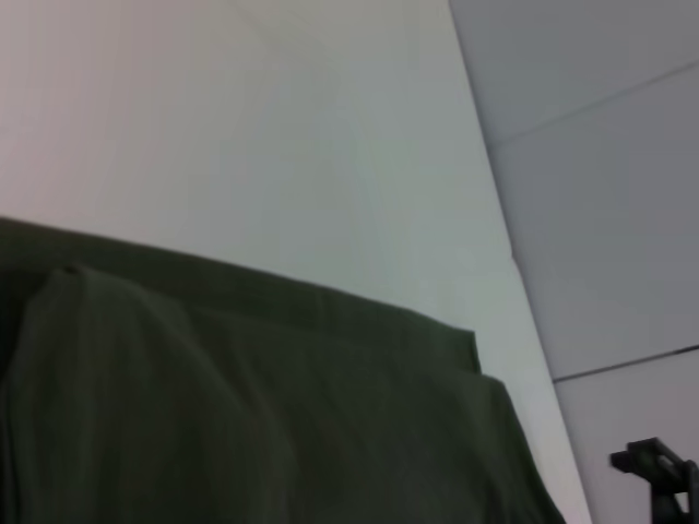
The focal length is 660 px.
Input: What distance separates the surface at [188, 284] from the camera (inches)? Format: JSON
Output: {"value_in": 11.9}
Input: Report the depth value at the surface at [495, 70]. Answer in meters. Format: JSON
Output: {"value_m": 1.079}
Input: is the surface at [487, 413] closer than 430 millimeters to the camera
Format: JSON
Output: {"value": false}
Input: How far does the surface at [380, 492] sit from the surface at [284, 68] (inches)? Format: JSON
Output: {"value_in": 11.6}
